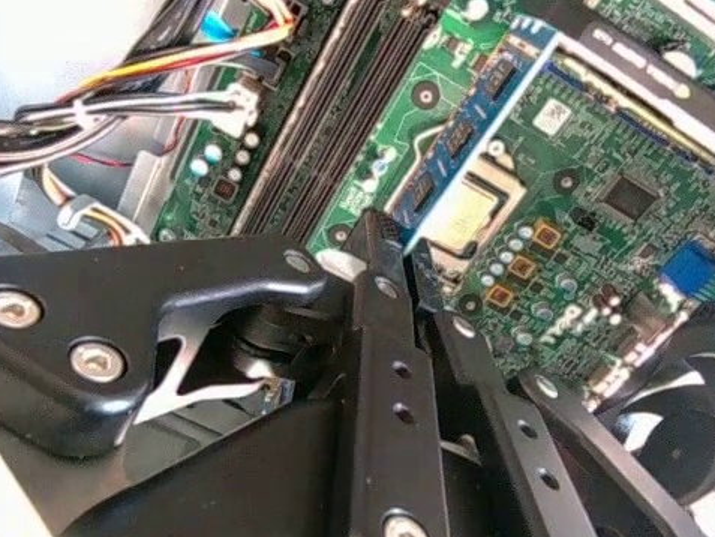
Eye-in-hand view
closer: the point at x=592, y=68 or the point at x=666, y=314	the point at x=592, y=68
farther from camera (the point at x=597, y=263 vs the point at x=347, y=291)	the point at x=597, y=263
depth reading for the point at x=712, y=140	192 millimetres
